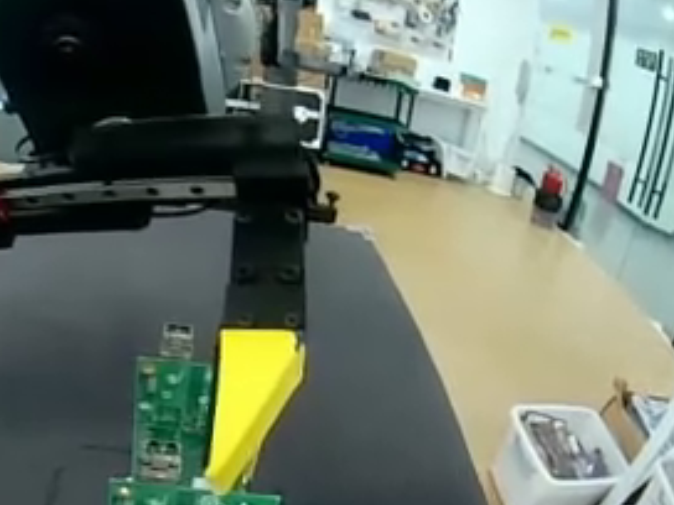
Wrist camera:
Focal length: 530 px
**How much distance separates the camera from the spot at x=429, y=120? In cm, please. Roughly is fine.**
~425cm

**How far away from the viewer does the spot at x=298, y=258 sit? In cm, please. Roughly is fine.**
~14cm

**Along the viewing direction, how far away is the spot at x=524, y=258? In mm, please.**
~3103mm

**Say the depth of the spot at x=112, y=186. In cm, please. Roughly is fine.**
~16cm

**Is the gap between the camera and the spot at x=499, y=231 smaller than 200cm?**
No

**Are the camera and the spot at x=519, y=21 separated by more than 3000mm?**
Yes

